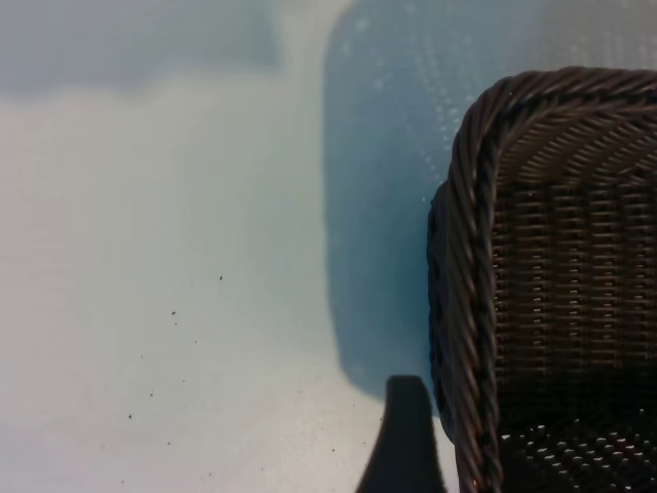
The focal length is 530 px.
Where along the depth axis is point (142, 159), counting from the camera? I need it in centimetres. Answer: Point (142, 159) appears at a camera distance of 21.6 centimetres.
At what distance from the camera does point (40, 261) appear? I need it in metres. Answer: Along the camera's viewing axis, point (40, 261) is 0.208 metres out.
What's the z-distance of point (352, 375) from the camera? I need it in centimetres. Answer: The estimated depth of point (352, 375) from the camera is 24.7 centimetres.
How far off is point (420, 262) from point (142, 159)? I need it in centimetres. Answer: Point (420, 262) lies at a distance from point (142, 159) of about 13.2 centimetres.
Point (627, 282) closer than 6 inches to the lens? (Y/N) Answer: N
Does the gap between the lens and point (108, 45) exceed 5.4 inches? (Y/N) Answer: Y
